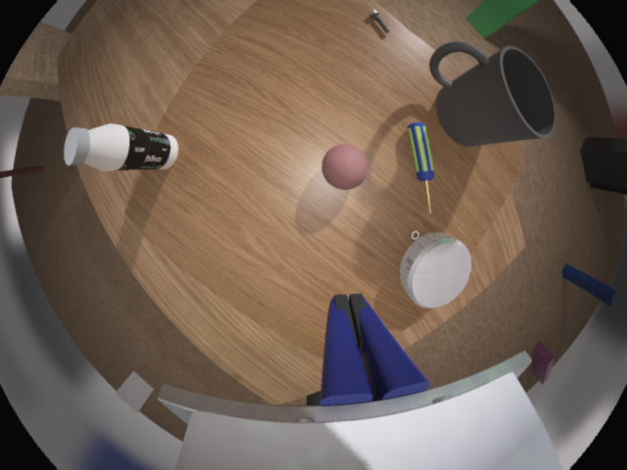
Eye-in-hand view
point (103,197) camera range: 228 millimetres
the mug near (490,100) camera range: 105 millimetres
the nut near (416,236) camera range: 222 millimetres
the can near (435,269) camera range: 199 millimetres
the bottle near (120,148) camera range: 121 millimetres
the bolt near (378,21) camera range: 155 millimetres
